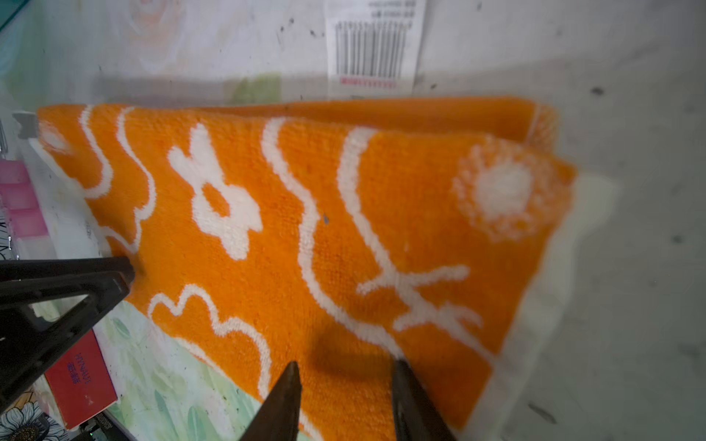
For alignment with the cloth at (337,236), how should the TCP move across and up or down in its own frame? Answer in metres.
left by 0.002 metres; up by 0.048 metres
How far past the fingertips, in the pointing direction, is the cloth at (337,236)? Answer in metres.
0.015 metres
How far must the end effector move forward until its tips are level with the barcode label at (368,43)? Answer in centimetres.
3.5 centimetres
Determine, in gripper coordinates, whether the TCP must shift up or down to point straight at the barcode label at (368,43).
up
